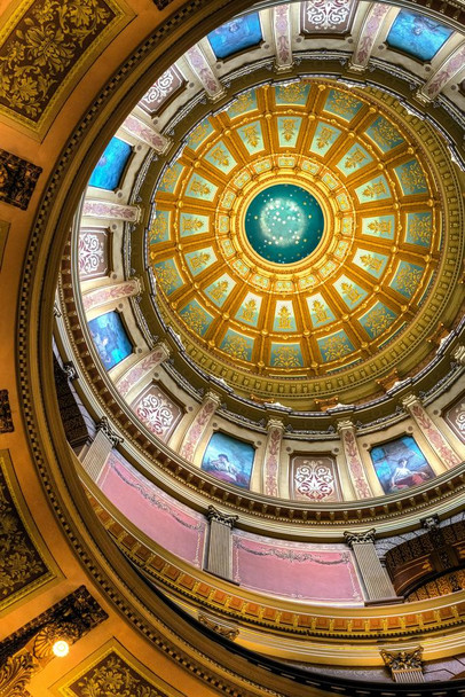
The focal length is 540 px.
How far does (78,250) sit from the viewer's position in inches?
599

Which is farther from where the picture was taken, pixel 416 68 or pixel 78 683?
pixel 416 68

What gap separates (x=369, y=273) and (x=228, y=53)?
1340 cm

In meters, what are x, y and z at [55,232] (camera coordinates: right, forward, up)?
(-2.83, 8.57, 1.86)

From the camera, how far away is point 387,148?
22.7 m

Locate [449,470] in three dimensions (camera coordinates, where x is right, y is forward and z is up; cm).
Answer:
(640, 1582, -360)

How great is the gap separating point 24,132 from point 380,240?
20.0 metres

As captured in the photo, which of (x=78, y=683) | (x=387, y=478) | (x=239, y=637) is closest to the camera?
(x=78, y=683)

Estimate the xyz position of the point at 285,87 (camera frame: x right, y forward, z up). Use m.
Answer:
(2.11, 21.27, 10.32)

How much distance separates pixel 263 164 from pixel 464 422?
48.2ft

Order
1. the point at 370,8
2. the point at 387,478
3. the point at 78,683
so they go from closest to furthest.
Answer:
the point at 78,683
the point at 370,8
the point at 387,478

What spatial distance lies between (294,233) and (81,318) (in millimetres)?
14681

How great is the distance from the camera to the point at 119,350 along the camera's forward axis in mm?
17953

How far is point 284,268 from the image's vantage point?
26.9 meters

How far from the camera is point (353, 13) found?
15.1m

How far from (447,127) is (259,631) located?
1555cm

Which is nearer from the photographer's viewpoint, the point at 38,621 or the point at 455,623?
the point at 38,621

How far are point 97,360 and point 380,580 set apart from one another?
947cm

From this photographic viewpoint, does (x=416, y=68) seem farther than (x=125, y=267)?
No

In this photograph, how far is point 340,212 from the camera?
84.5 feet

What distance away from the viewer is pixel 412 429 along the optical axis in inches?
748

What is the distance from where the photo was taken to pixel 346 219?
2586cm

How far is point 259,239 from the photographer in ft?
87.2
